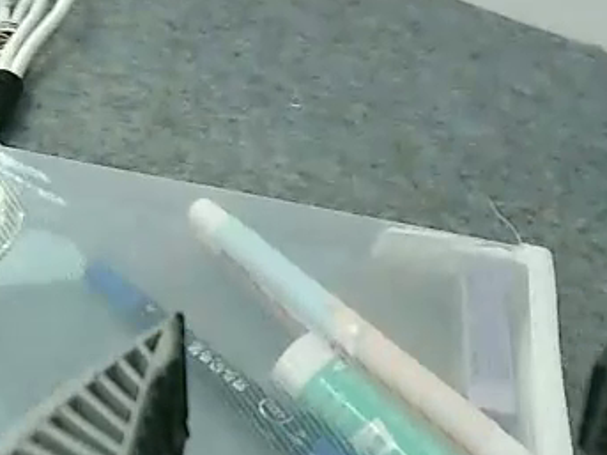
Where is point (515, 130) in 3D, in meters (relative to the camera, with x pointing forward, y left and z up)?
(0.358, -0.094, 0.043)

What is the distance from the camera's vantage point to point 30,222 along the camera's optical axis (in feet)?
0.921

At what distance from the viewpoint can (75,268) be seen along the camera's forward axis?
272 millimetres

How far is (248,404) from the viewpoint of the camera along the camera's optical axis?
25.1 centimetres

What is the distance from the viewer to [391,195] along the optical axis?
0.320 m

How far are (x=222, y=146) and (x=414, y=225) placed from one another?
0.083 meters

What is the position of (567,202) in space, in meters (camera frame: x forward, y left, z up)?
(0.335, -0.109, 0.010)

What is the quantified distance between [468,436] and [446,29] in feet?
0.715

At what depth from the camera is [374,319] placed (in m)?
0.280

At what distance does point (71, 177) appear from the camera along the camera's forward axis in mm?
297

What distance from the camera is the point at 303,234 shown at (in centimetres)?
29.9

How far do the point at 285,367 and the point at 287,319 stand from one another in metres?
0.019

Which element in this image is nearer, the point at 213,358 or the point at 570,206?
the point at 213,358

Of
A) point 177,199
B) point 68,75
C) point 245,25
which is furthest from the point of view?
point 245,25

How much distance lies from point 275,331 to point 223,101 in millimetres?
115

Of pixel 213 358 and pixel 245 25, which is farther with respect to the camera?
pixel 245 25

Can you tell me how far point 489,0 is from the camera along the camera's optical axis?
44.4 centimetres

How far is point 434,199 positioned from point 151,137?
116 millimetres

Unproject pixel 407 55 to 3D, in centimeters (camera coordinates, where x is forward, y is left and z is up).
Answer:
(38.0, -4.9, 8.1)

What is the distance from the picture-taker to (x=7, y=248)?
0.892 feet

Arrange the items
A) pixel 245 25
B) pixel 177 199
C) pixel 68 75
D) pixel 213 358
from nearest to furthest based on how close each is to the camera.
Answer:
pixel 213 358, pixel 177 199, pixel 68 75, pixel 245 25

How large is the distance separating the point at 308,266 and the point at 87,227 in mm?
81
